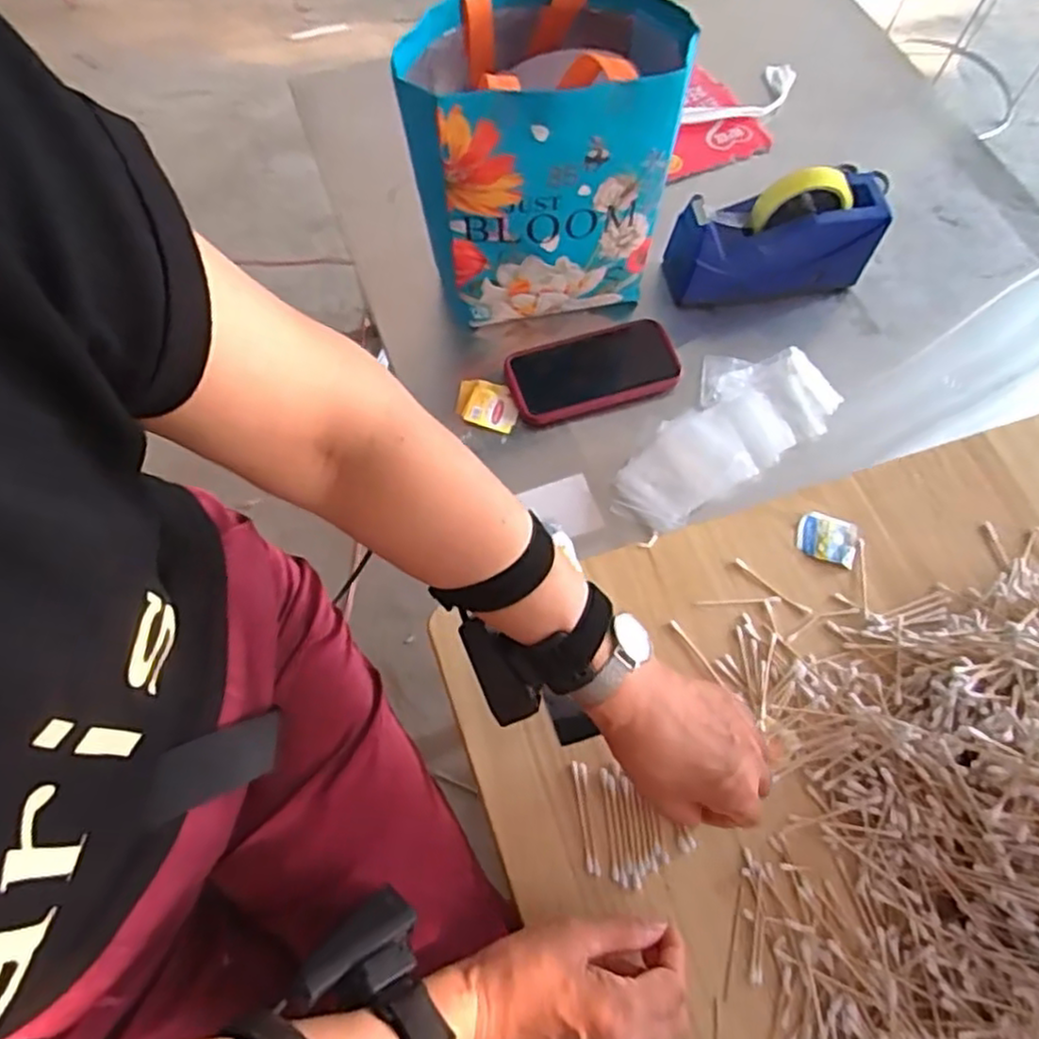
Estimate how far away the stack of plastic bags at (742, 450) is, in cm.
69.1
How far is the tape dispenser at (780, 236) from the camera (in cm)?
72.6
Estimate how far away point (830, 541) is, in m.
0.593
